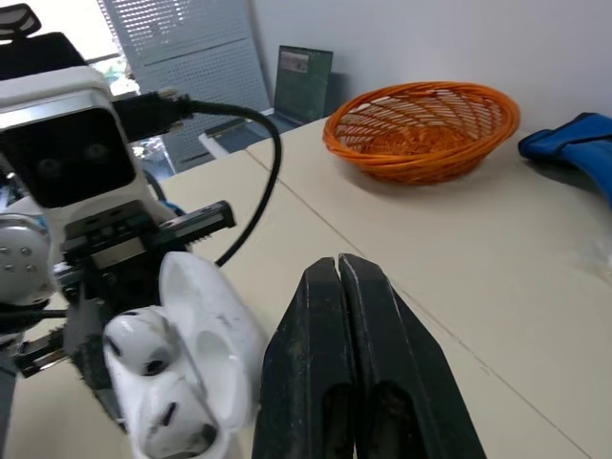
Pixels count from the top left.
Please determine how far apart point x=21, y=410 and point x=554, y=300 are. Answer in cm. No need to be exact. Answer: 50
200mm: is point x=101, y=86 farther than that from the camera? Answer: No
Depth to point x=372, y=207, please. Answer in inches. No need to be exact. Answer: 20
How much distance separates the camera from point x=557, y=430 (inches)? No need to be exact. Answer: 10
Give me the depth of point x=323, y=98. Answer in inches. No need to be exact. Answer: 37
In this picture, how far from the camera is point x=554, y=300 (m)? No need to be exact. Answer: 0.35
